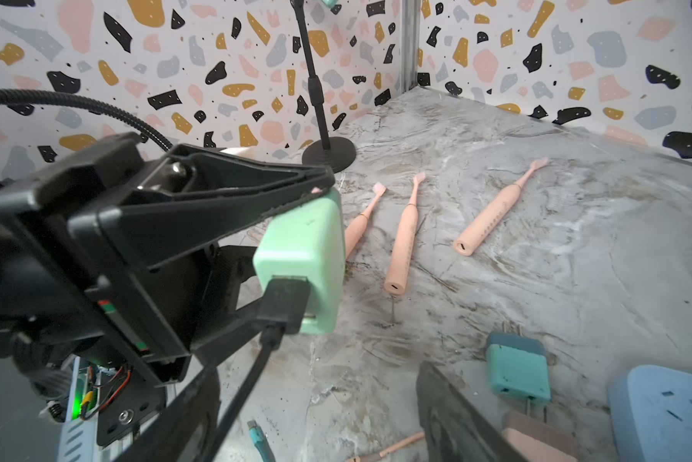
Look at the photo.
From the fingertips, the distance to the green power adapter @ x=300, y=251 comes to 0.05 meters.
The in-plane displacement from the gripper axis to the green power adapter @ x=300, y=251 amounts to 0.01 meters left and 0.05 meters up.
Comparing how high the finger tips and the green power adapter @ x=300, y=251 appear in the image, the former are lower.
